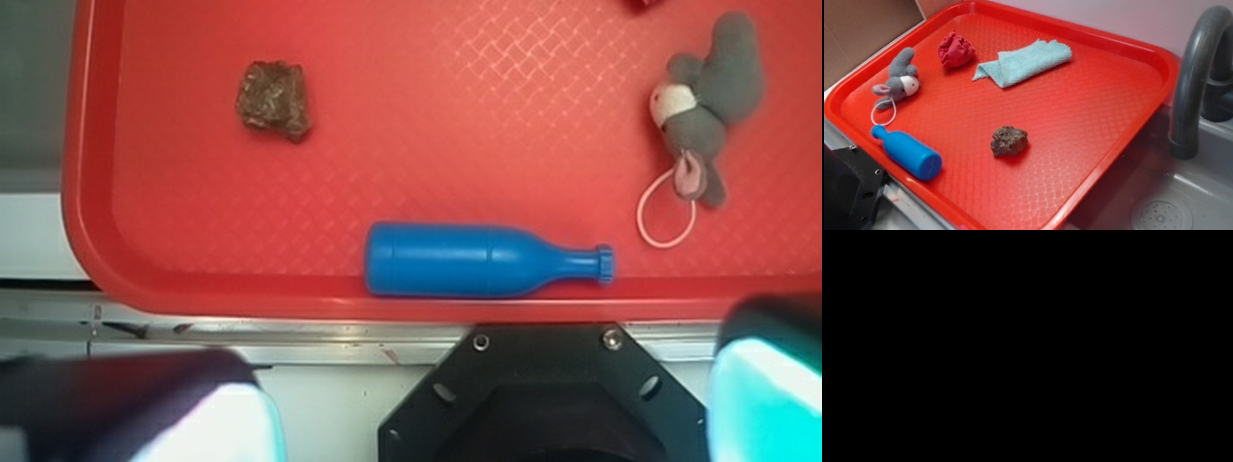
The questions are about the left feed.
- Let's figure out how wide the rock at pixel 276,102 is. Use centimeters.
- 3.1 cm.
- how long is the thing, the blue bottle at pixel 485,258
Use centimeters.
- 11.2 cm.
- For the blue bottle at pixel 485,258, is its width over 1.3 cm? Return a boolean.
- True
